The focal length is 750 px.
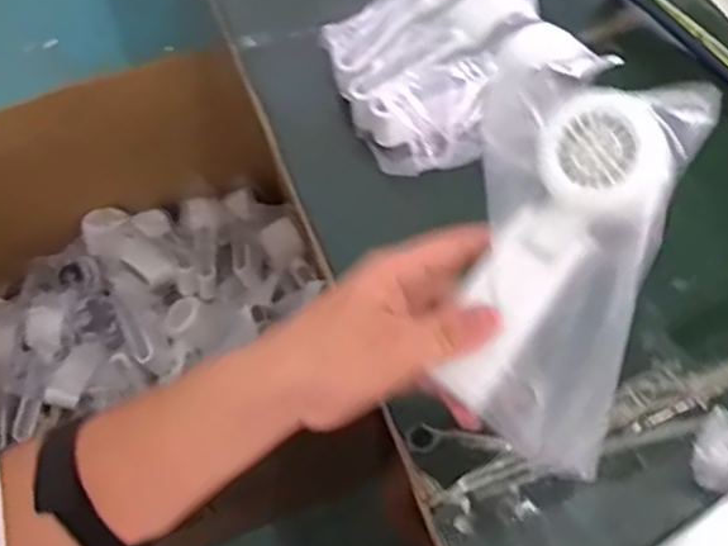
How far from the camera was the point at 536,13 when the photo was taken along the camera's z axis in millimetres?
586

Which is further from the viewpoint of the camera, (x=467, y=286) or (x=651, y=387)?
(x=651, y=387)

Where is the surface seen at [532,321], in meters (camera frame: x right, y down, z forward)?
(0.083, 0.024, 0.372)

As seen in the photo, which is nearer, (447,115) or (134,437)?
(134,437)

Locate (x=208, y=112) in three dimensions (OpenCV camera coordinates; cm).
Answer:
(-19.5, -20.2, 93.4)

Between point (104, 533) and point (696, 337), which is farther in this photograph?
point (696, 337)

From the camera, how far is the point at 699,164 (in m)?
0.57

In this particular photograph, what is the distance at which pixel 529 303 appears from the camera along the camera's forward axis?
0.37 meters

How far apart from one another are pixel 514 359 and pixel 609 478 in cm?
14.9

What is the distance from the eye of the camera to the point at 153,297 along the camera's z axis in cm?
95.3

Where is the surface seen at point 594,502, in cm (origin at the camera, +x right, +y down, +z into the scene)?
(14.1, 13.9, 46.4)

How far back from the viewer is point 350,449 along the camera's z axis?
3.503 ft

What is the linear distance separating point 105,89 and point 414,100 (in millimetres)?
459

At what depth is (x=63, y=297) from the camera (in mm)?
964

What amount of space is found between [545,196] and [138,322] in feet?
2.29

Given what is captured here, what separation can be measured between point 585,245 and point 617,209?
0.02 m

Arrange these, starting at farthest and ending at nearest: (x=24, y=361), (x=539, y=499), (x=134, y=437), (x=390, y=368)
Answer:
(x=24, y=361) → (x=539, y=499) → (x=134, y=437) → (x=390, y=368)

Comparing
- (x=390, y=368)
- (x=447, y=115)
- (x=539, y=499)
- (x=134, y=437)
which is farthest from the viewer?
(x=447, y=115)

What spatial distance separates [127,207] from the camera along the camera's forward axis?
102.1 centimetres

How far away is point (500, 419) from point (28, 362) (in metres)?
0.75

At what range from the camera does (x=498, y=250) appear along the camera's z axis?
381 mm

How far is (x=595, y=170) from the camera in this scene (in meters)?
0.35

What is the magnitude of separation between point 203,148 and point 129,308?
0.23m
